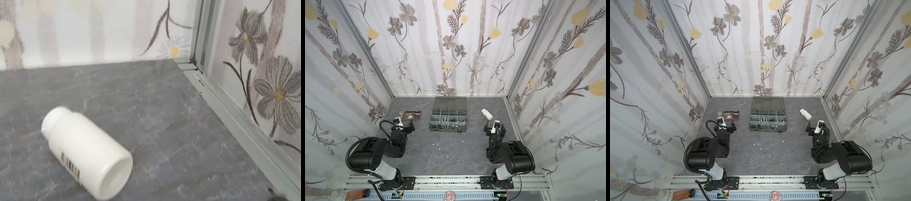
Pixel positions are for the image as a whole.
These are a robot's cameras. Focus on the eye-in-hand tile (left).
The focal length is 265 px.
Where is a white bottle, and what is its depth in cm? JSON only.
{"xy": [88, 151], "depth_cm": 25.8}
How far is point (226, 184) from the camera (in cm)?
28.8
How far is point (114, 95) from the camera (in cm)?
43.4
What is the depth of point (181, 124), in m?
0.38
